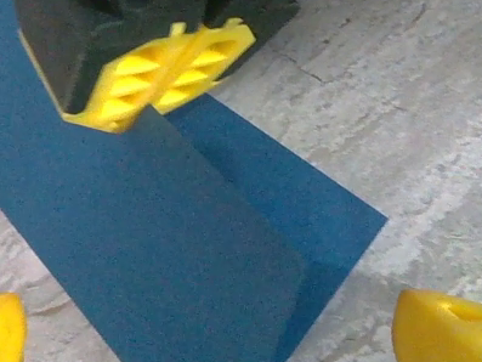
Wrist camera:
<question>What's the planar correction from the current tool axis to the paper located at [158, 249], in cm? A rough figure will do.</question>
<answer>left: 1; down: 2</answer>
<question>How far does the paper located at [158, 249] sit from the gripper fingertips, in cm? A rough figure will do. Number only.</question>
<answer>6</answer>
